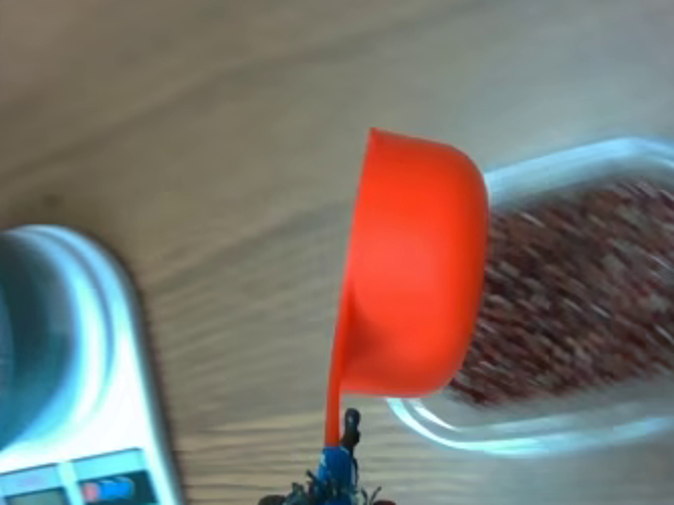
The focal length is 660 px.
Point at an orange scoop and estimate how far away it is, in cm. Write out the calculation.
Pixel: (416, 253)
Edge pixels: (344, 286), (477, 308)
Size in pixels = sqrt((477 - 344)^2 + (308 - 286)^2) = 135 px
True size: about 3.0 cm
Depth = focal length * true size / size in pixels = 660 * 3.0 / 135 = 14.7 cm
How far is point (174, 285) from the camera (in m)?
0.43
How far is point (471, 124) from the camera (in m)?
0.35
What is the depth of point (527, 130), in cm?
33.8
